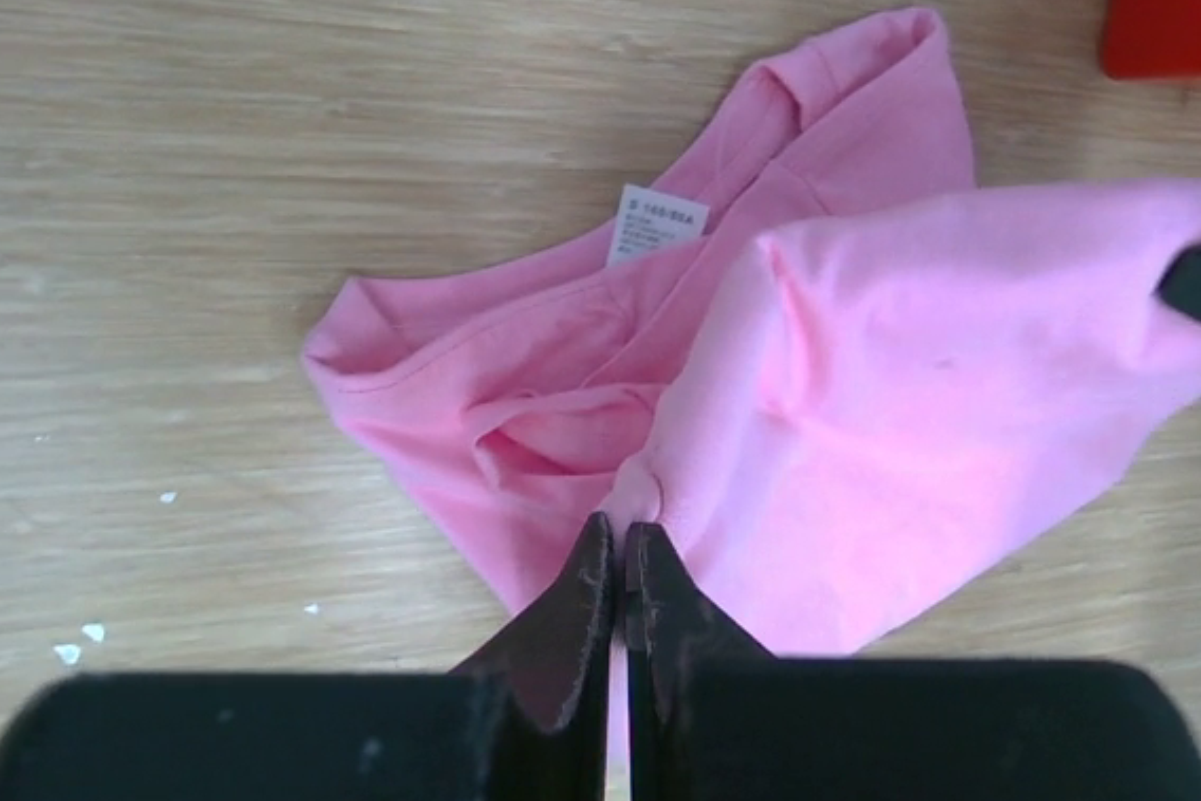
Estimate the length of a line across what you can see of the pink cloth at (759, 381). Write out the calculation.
Real span ~ 22.2 cm
Opposite edges: (455, 543), (1131, 184)
Span in pixels = sqrt((1131 - 455)**2 + (543 - 184)**2) = 765 px
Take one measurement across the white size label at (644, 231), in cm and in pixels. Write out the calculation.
Real span ~ 2.4 cm
Opposite edges: (616, 224), (684, 241)
Span in pixels = sqrt((684 - 616)**2 + (241 - 224)**2) = 70 px
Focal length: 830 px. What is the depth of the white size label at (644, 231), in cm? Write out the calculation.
Distance = focal length * real span / span in pixels = 830 * 2.4 / 70 = 28.5 cm
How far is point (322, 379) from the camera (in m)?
0.25
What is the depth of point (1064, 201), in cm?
19.6
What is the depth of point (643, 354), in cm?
27.4
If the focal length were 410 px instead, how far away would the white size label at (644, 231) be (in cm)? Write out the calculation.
Distance = focal length * real span / span in pixels = 410 * 2.4 / 70 = 14.1 cm
